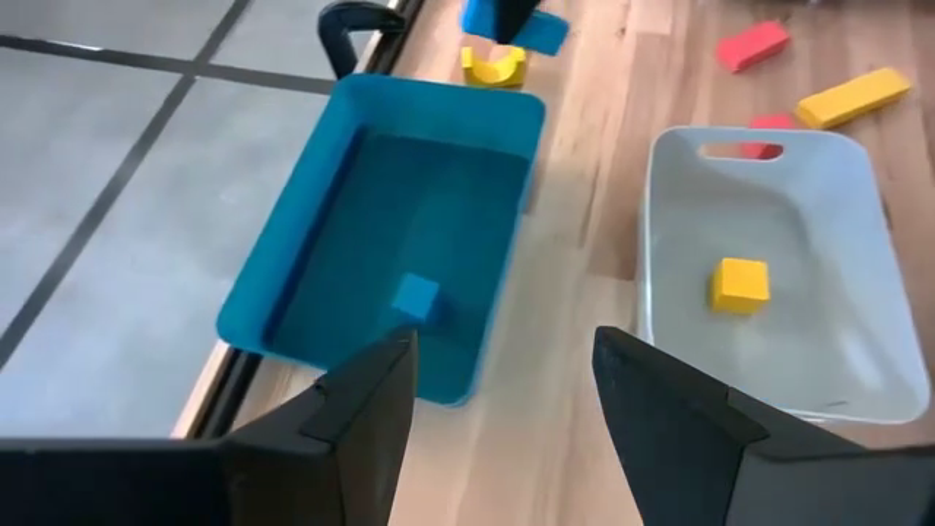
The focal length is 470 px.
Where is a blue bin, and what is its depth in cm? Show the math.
Pixel: (396, 235)
Edge pixels: (281, 193), (509, 256)
Size in pixels = √((509 − 281)² + (256 − 193)²) = 237 px
True size ≈ 18.9 cm
Depth = focal length × true size / size in pixels = 470 × 18.9 / 237 = 37.5 cm
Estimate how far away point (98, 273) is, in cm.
142.8
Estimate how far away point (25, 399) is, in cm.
127.1
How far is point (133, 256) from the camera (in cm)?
144.5
